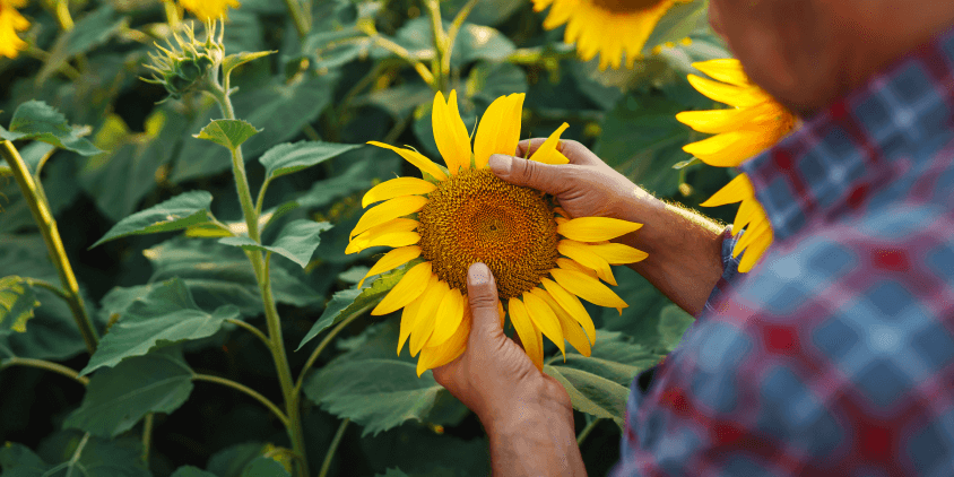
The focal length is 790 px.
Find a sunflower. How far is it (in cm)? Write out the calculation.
Pixel: (487, 236)
Edge pixels: (372, 144), (621, 311)
Span in the image = √((621 − 372)² + (311 − 144)²) = 300 px
Actual span ≈ 21.4 cm
Distance from the camera = focal length × actual span ÷ span in the image = 790 × 21.4 ÷ 300 = 56.4 cm
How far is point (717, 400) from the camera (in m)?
0.343
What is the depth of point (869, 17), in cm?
35.4
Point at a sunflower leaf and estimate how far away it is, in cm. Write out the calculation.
Pixel: (132, 392)
Edge pixels: (64, 426), (188, 365)
Span in the image = √((188 − 64)² + (426 − 365)²) = 138 px
Actual span ≈ 12.0 cm
Distance from the camera = focal length × actual span ÷ span in the image = 790 × 12.0 ÷ 138 = 68.7 cm
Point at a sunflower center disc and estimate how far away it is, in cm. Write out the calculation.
Pixel: (488, 232)
Edge pixels: (421, 210), (558, 254)
Span in the image = √((558 − 421)² + (254 − 210)²) = 144 px
Actual span ≈ 10.4 cm
Distance from the camera = focal length × actual span ÷ span in the image = 790 × 10.4 ÷ 144 = 57.1 cm
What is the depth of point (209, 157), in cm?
86.2
